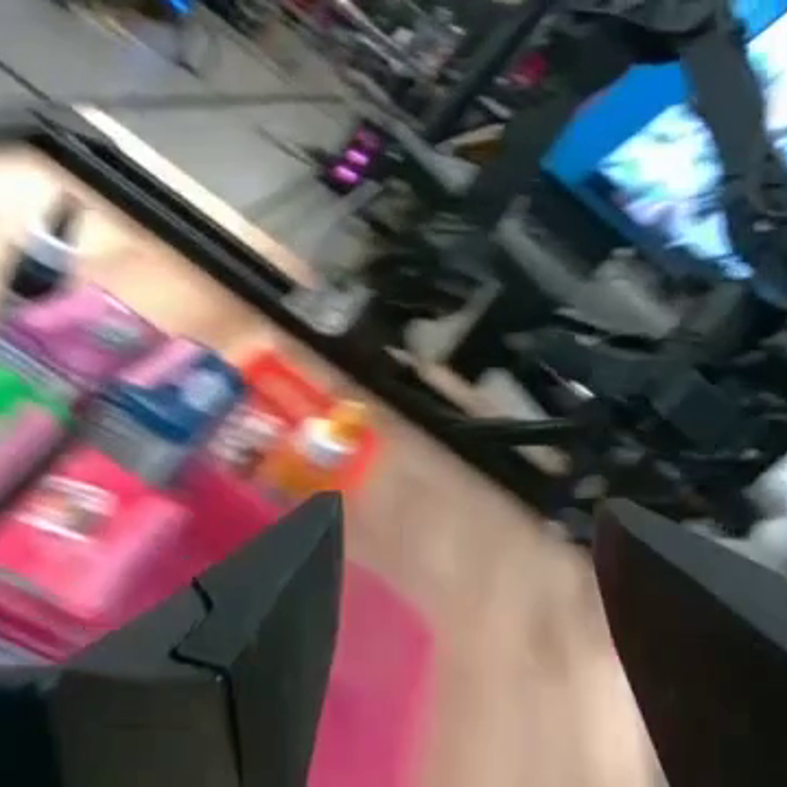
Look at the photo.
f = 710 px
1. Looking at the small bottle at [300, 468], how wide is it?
approx. 3.2cm
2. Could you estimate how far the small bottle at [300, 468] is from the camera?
approx. 39.7cm
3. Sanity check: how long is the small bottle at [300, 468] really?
approx. 6.8cm
